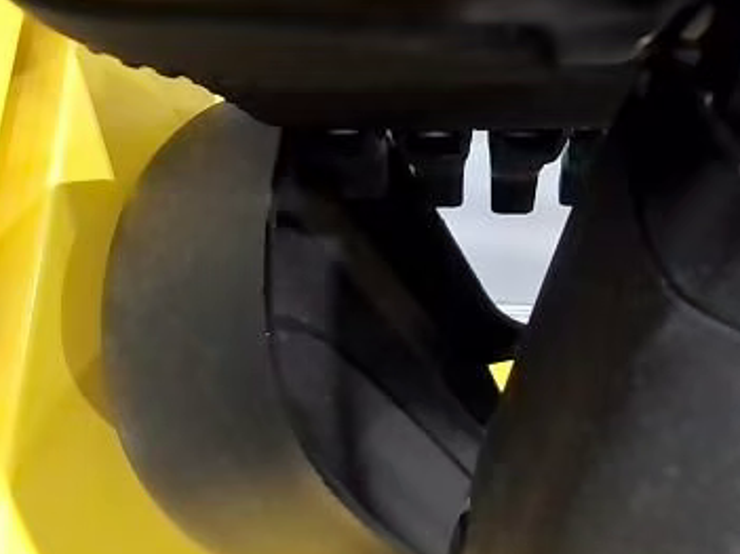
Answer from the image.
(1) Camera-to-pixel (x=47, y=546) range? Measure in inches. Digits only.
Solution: 4.1
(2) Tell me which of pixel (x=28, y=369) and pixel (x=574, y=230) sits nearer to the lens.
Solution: pixel (x=574, y=230)
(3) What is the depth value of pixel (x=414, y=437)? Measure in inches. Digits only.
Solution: 4.3
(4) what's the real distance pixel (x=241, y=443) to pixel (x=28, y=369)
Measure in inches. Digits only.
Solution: 1.3
